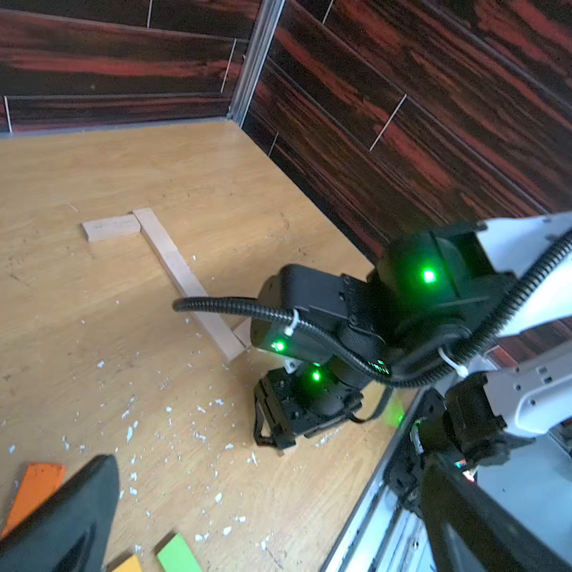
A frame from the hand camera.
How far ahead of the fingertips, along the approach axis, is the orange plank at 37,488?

Approximately 112mm

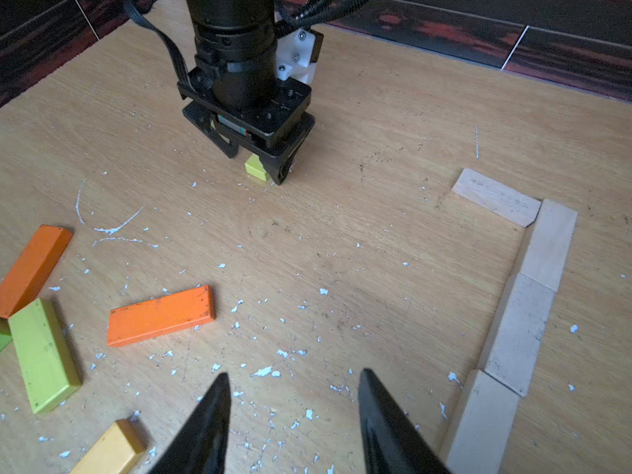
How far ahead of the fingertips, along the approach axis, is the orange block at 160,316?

Approximately 116mm

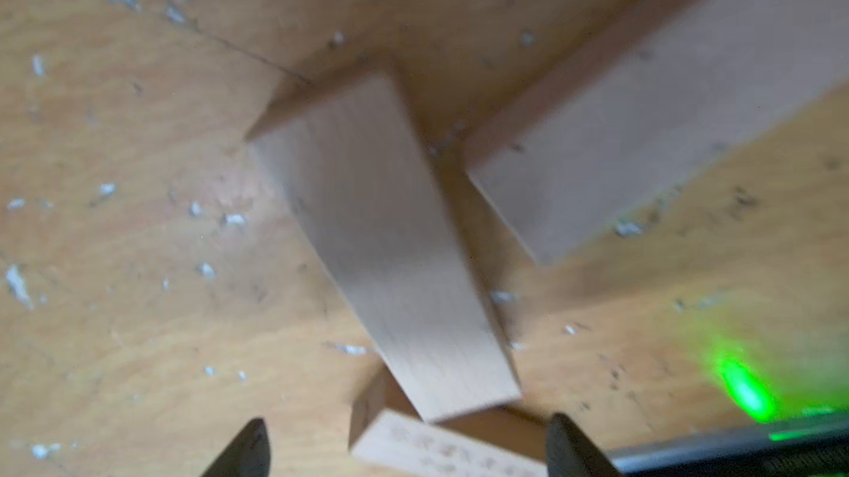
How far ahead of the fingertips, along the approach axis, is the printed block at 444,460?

Approximately 19mm

